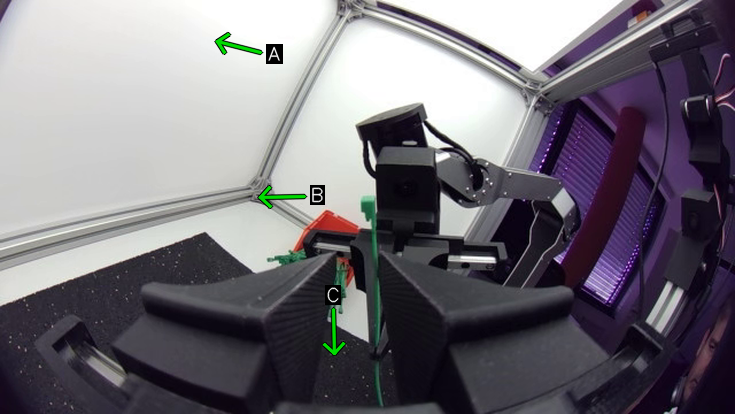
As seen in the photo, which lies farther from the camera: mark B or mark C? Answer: mark B
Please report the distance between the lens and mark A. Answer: ~42.7 cm
